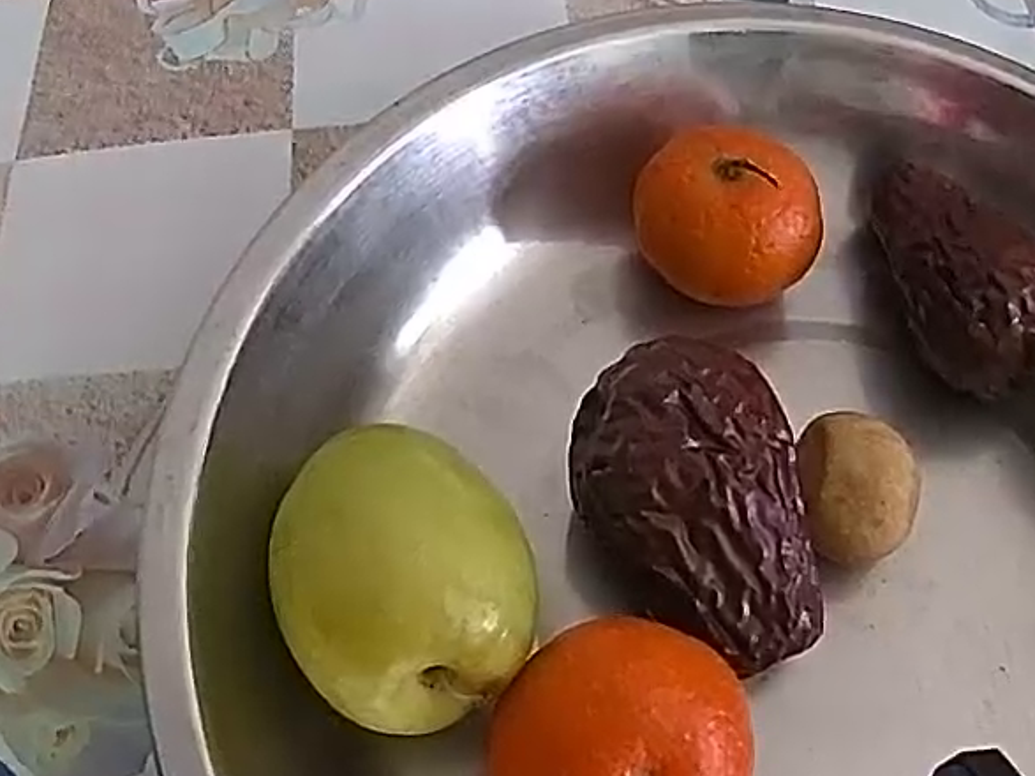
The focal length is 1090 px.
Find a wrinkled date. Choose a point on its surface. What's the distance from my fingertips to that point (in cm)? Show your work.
Where the fingertips would meet: pixel (474, 750), depth ≈ 12.9 cm
Wrinkled date: pixel (679, 454), depth ≈ 16.4 cm
Ahead = object depth - fingertip depth = 16.4 - 12.9 = 3.5 cm
Right of the fingertips ≈ 3.2 cm
Down from the fingertips ≈ -3.6 cm
Straight-line distance = sqrt(ahead^2 + right^2 + down^2) = sqrt(3.5^2 + 3.2^2 + (-3.6)^2) = 6.0 cm
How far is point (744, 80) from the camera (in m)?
0.211
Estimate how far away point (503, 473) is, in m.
0.196
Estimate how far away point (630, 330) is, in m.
0.210
